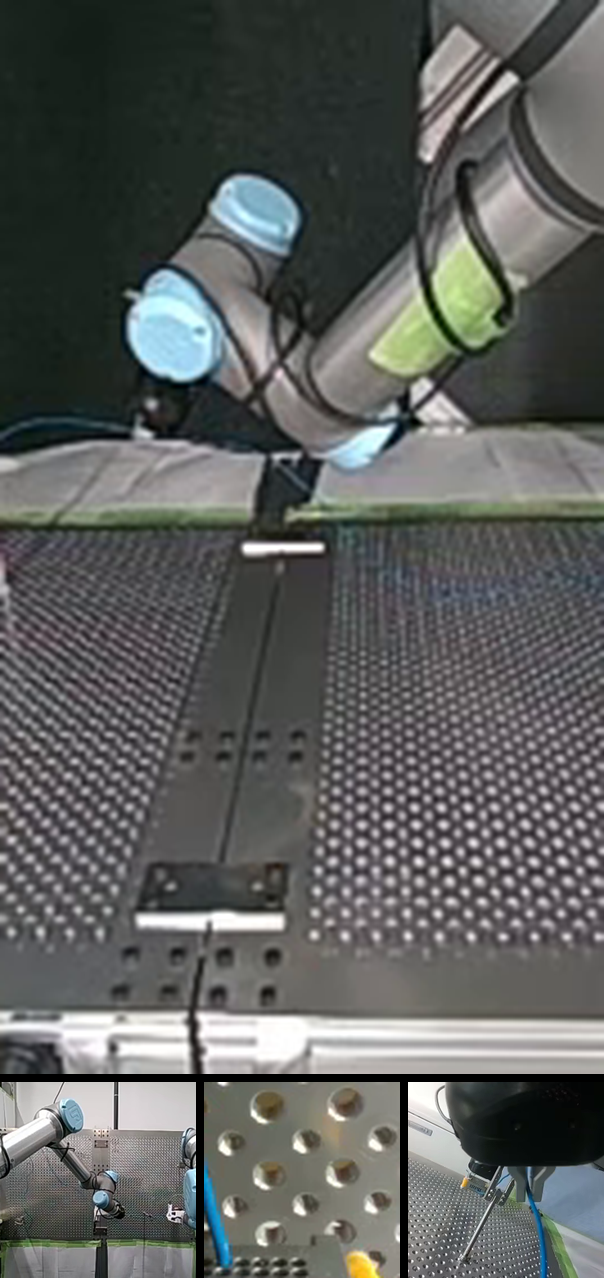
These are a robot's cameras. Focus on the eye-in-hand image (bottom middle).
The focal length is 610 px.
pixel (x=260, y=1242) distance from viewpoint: 181 mm
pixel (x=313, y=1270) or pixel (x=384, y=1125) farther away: pixel (x=384, y=1125)
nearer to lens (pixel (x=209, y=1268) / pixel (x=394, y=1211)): pixel (x=209, y=1268)
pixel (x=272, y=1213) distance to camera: 175 mm
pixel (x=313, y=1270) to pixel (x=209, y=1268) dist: 19 mm
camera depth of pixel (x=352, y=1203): 176 mm
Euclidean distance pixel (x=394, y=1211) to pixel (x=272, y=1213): 35 mm
